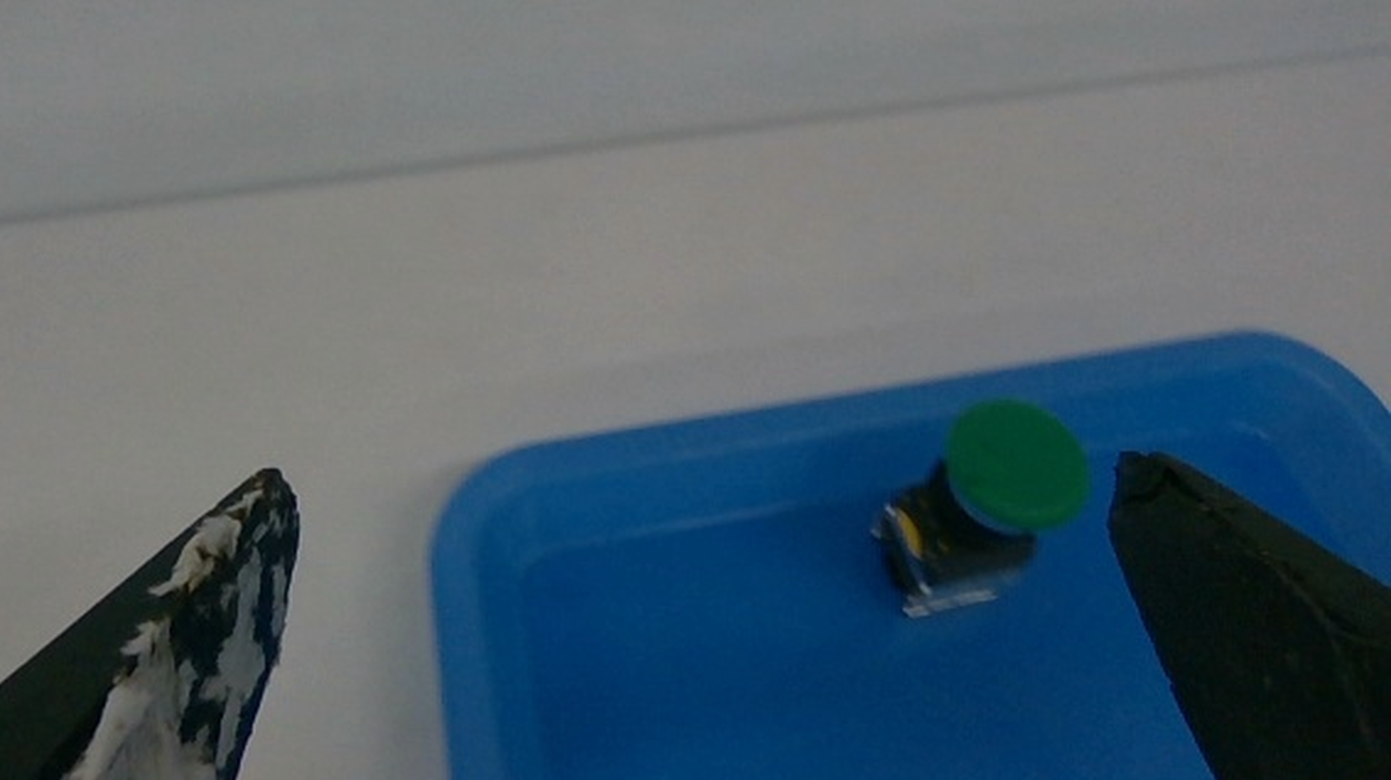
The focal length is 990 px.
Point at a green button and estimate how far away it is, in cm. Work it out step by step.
Pixel: (1016, 467)
Edges: (953, 433), (1084, 499)
Apparent span = √((1084 - 953)² + (499 - 433)²) = 147 px
True span ≈ 3.7 cm
Distance = focal length · true span / apparent span = 990 · 3.7 / 147 = 24.9 cm
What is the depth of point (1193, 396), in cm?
34.8
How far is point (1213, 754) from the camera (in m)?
0.086
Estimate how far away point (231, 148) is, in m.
0.422
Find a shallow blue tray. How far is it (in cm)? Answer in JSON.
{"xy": [680, 646], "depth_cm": 29.3}
